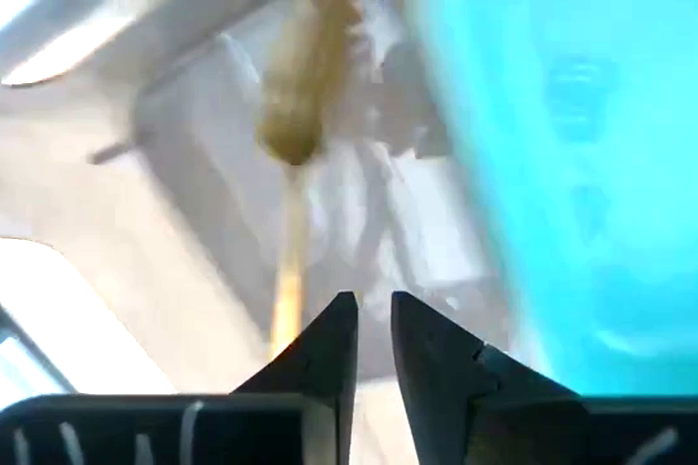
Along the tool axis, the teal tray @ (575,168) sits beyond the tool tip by 5 centimeters.
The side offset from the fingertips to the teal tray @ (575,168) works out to 7 centimeters to the right.
